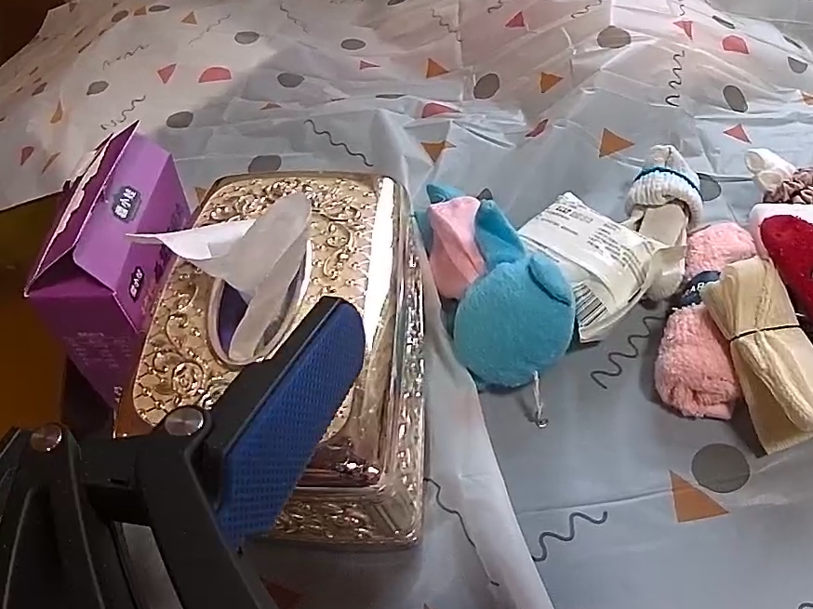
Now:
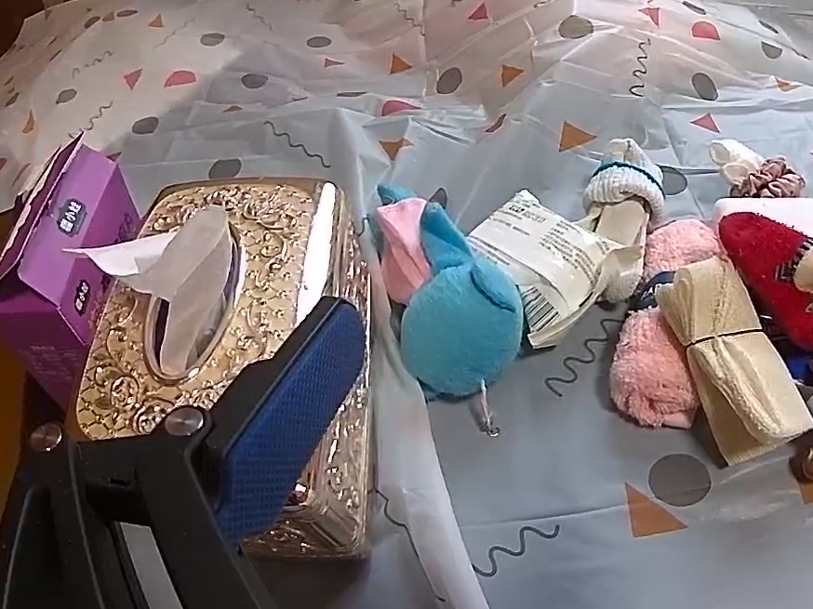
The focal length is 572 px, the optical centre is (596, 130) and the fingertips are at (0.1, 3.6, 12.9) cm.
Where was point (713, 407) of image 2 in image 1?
[754, 398]
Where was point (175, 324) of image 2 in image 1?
[252, 309]
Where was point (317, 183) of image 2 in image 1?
[377, 178]
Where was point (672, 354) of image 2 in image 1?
[716, 348]
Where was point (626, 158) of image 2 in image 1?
[667, 163]
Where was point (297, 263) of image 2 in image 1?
[364, 254]
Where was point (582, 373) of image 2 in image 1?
[627, 367]
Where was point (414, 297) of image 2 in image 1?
[470, 291]
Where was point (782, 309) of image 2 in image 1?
out of view
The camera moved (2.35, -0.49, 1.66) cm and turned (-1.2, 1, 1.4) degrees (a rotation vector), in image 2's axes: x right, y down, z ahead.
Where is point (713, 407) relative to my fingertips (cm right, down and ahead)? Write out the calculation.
Same point in image 1: (754, 398)
Lens distortion: too large to triangulate
Estimated depth ≈ 25.1 cm
Right of the camera ≈ 5.7 cm
Down from the camera ≈ 13.5 cm
From the fingertips = (right, down, depth) - fingertips = (5.7, 13.5, 25.1) - (0.1, 3.6, 12.9) = (5.6, 9.9, 12.2) cm
Between the fingers? no
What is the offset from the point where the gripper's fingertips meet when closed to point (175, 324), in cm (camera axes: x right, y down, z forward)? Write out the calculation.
Same point in image 1: (252, 309)
Lens distortion: too large to triangulate
Estimated depth ≈ 16.1 cm
Right of the camera ≈ -15.7 cm
Down from the camera ≈ 7.2 cm
From the fingertips = (right, down, depth) - fingertips = (-15.7, 7.2, 16.1) - (0.1, 3.6, 12.9) = (-15.8, 3.6, 3.2) cm
Between the fingers? no
